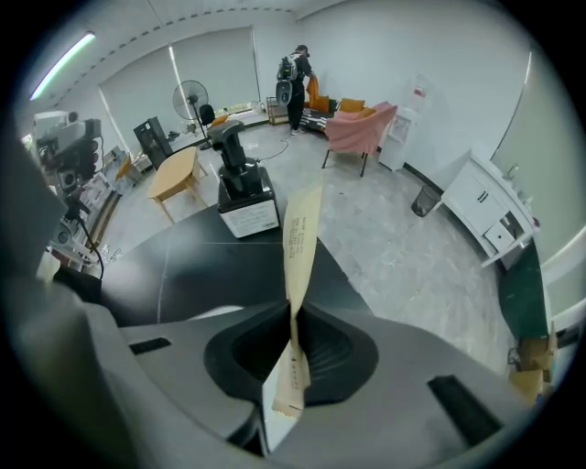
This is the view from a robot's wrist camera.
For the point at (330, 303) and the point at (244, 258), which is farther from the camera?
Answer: the point at (244, 258)
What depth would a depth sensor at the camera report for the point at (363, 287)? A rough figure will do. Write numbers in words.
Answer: eighty-eight centimetres
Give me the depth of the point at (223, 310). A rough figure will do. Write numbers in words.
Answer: fifteen centimetres
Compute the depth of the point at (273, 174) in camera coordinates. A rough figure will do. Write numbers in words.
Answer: one hundred sixty-five centimetres
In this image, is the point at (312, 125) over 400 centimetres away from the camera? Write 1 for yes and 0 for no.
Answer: 0
